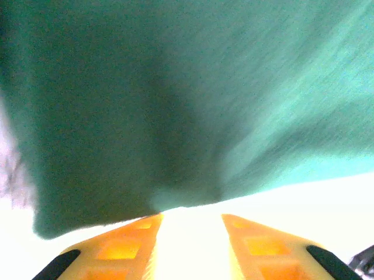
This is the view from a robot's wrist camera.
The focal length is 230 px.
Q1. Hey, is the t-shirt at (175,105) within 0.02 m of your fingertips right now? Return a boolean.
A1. false

